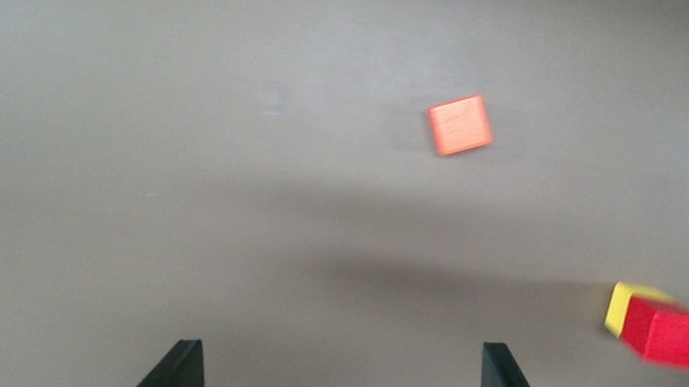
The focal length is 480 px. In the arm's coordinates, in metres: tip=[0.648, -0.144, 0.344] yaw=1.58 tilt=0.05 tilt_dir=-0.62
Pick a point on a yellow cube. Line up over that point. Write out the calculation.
Yellow cube: pixel (623, 291)
Where the gripper would land: (374, 189)
Offset right in the image ~ 0.263 m
Offset up in the image ~ -0.110 m
Image right, in the arm's axes = (cos(yaw), sin(yaw)) = (cos(1.58), sin(1.58)) = (-0.009, 1.000)
Image up, in the arm's axes = (-sin(yaw), cos(yaw)) = (-1.000, -0.009)
Move = offset right * image right + offset up * image up = 0.263 * (-0.009, 1.000) + (-0.110) * (-1.000, -0.009) = (0.108, 0.264) m
Goal = tip + move = (0.648, -0.144) + (0.108, 0.264) = (0.756, 0.120) m
Distance to move = sqrt(0.108**2 + 0.264**2) = 0.285 m
Lined up to begin with (within 0.02 m)? 0.285 >= 0.02, so no
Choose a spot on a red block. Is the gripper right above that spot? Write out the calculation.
Red block: pixel (667, 333)
Where the gripper would land: (374, 189)
Offset right in the image ~ 0.270 m
Offset up in the image ~ -0.124 m
Image right, in the arm's axes = (cos(yaw), sin(yaw)) = (cos(1.58), sin(1.58)) = (-0.009, 1.000)
Image up, in the arm's axes = (-sin(yaw), cos(yaw)) = (-1.000, -0.009)
Move = offset right * image right + offset up * image up = 0.270 * (-0.009, 1.000) + (-0.124) * (-1.000, -0.009) = (0.122, 0.271) m
Goal = tip + move = (0.648, -0.144) + (0.122, 0.271) = (0.770, 0.127) m
Distance to move = sqrt(0.122**2 + 0.271**2) = 0.297 m
Lined up (within 0.02 m)? 0.297 >= 0.02, so no
